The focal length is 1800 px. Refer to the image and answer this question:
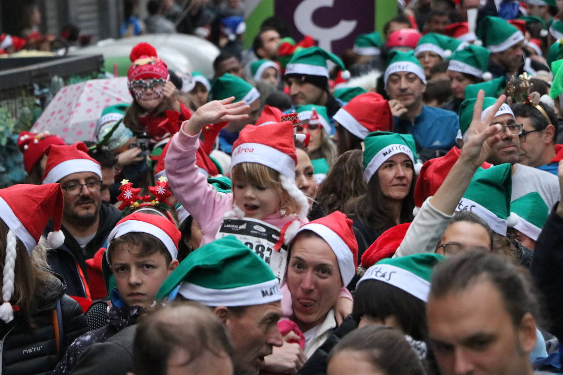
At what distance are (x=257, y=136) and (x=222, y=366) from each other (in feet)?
12.1

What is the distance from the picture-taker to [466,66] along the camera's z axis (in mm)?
17875

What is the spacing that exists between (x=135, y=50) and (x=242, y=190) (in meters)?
6.12

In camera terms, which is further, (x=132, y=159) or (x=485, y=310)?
(x=132, y=159)

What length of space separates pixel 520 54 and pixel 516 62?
0.21 m

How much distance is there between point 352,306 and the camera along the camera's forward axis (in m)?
7.84

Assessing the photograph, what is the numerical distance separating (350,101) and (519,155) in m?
2.98

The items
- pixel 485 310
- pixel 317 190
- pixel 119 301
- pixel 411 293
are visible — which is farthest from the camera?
pixel 317 190

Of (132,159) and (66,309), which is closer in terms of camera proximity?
(66,309)

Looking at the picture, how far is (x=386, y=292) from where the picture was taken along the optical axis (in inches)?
260

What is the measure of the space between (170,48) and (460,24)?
27.7 feet

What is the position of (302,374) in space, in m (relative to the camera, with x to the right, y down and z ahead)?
(0.08, 0.69, 6.64)

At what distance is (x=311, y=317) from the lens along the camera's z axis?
26.1ft

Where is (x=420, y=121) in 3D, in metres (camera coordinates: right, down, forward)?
(1.20, -0.57, 15.58)

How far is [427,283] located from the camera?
6623 mm

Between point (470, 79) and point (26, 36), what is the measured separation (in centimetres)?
2173

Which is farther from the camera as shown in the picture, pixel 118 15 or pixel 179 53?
pixel 118 15

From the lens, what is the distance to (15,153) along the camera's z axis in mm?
16843

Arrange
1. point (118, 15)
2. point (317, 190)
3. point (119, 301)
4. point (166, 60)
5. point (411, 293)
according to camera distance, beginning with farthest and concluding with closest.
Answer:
point (118, 15) → point (166, 60) → point (317, 190) → point (119, 301) → point (411, 293)

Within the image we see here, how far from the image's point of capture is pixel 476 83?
56.3 feet

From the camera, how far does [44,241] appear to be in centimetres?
974

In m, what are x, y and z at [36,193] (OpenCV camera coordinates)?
(-1.19, 0.03, 8.75)

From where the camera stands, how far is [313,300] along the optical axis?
7872mm
